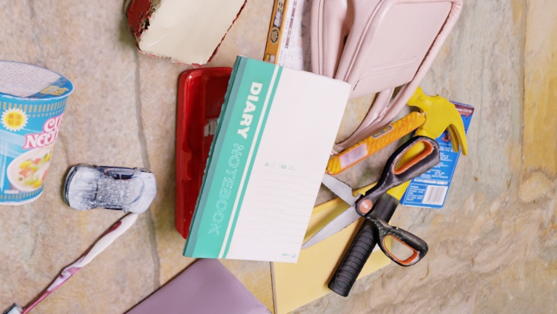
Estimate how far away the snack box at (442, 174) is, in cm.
95.5
